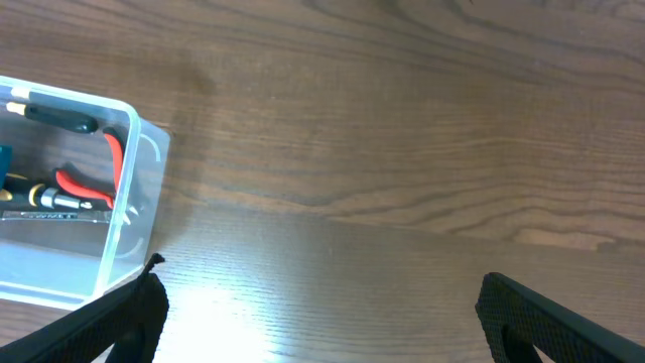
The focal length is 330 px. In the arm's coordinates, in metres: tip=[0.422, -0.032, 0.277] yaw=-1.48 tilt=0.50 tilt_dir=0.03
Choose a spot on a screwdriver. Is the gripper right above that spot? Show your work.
Screwdriver: pixel (25, 193)
Going straight down, the gripper lands at: (312, 227)
Offset right in the image ≈ -0.311 m
Offset up in the image ≈ 0.037 m
Image right, in the arm's axes = (cos(yaw), sin(yaw)) = (cos(-1.48), sin(-1.48)) = (0.091, -0.996)
Image up, in the arm's axes = (-sin(yaw), cos(yaw)) = (0.996, 0.091)
Move = offset right × image right + offset up × image up = -0.311 × (0.091, -0.996) + 0.037 × (0.996, 0.091) = (0.009, 0.313) m
Goal = tip + move = (0.422, -0.032) + (0.009, 0.313) = (0.431, 0.281) m
Distance to move = √(0.009² + 0.313²) = 0.313 m
Lined up (within 0.02 m)? 0.313 ≥ 0.02, so no
